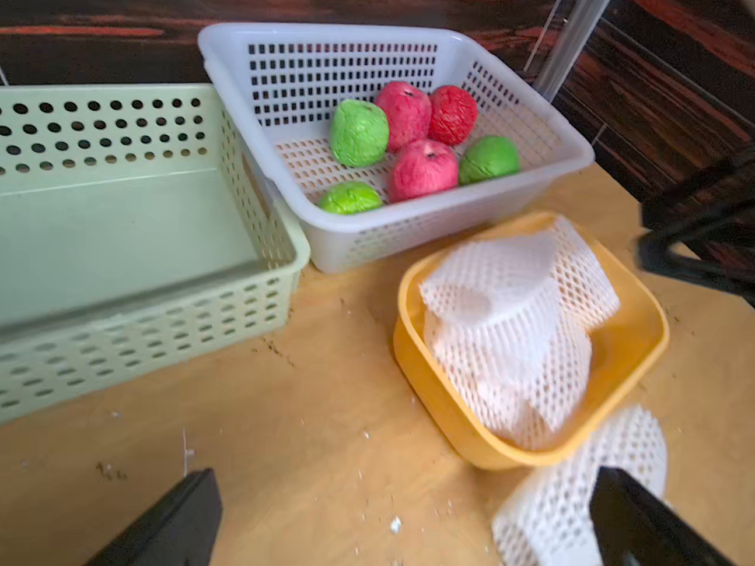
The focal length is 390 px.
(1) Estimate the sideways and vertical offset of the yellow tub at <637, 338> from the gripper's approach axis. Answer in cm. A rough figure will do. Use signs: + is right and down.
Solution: (22, 13)
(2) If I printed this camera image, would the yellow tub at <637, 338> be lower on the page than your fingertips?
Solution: no
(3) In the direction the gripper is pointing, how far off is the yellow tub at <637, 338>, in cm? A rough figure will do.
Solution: 23
